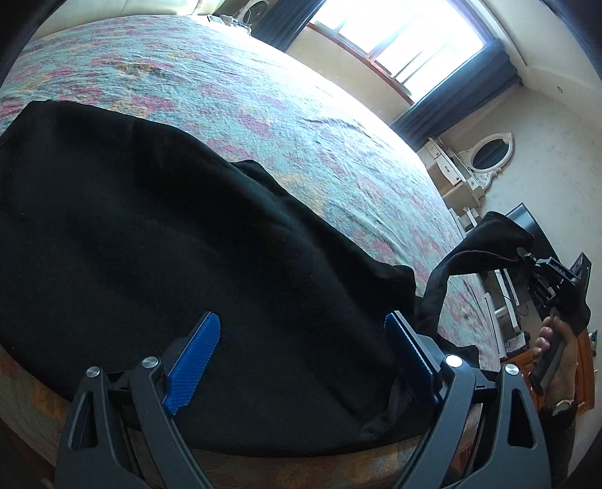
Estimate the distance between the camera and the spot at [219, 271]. The camera is 16.2 cm from the spot at [219, 271].
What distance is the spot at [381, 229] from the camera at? Approximately 36.8 cm.
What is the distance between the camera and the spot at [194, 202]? That's 16.7 cm.
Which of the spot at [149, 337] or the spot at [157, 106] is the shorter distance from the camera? The spot at [149, 337] is closer to the camera.
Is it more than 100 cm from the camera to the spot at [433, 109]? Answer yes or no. Yes.
